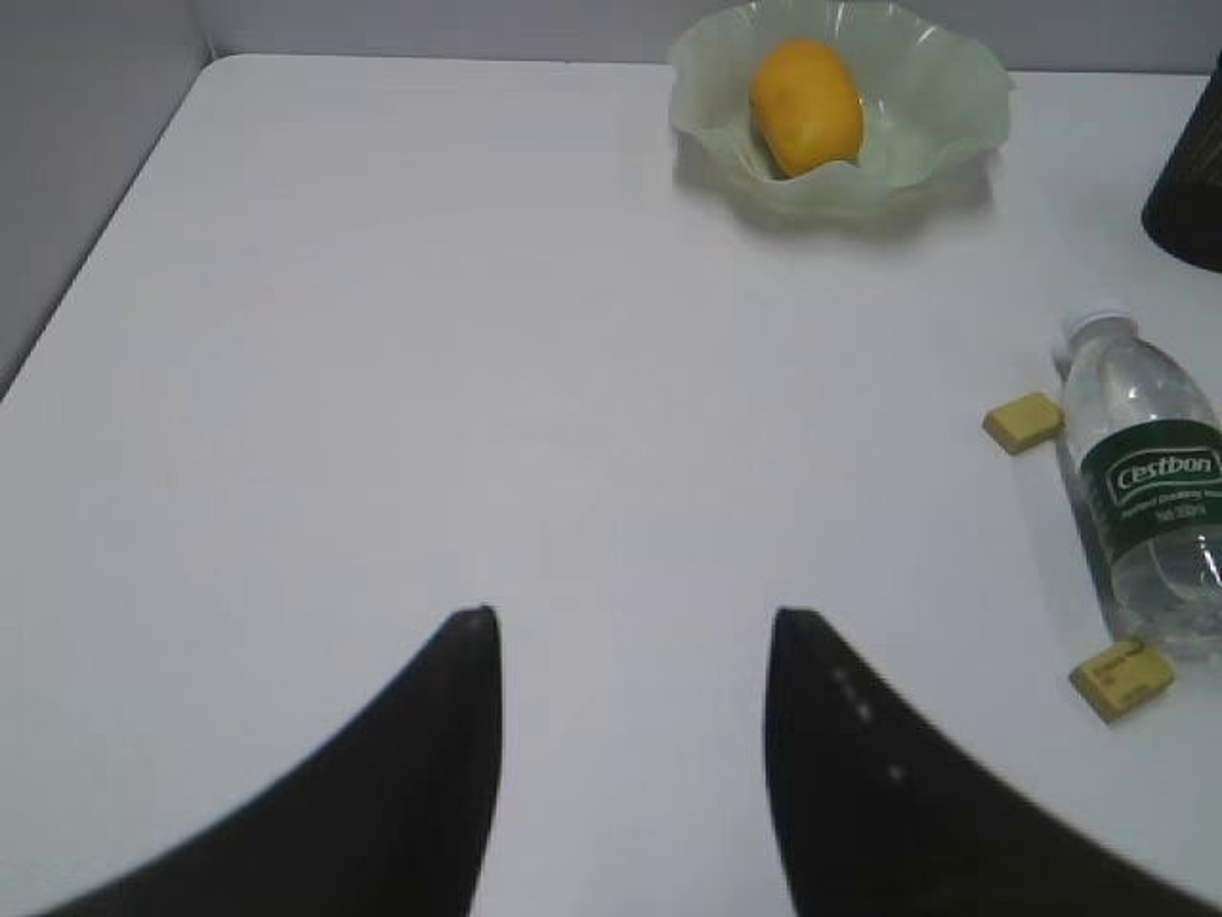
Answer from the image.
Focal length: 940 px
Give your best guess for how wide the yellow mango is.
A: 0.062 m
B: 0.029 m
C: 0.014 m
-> A: 0.062 m
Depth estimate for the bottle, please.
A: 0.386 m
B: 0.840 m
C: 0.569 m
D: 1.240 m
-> A: 0.386 m
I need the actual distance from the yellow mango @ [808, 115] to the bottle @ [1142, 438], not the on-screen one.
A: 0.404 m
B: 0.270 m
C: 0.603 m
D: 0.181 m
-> B: 0.270 m
